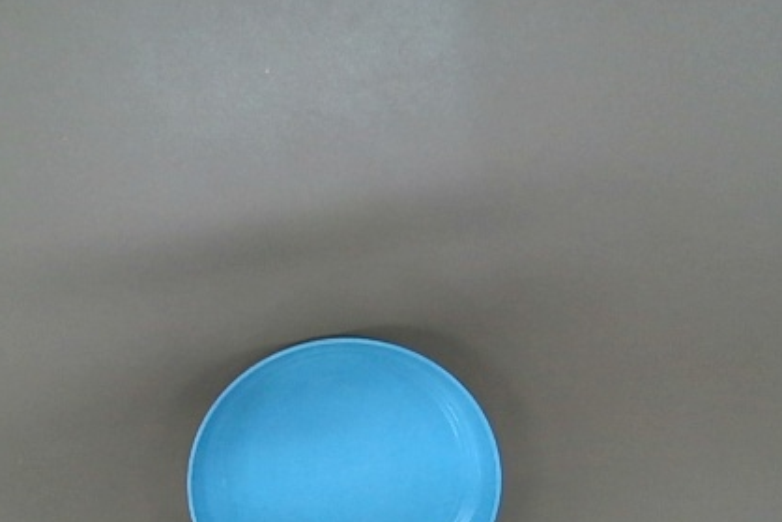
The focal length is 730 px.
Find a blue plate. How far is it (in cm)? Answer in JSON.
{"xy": [343, 468], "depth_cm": 47.8}
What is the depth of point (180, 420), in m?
0.477
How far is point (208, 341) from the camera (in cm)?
46.7
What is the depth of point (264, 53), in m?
0.433
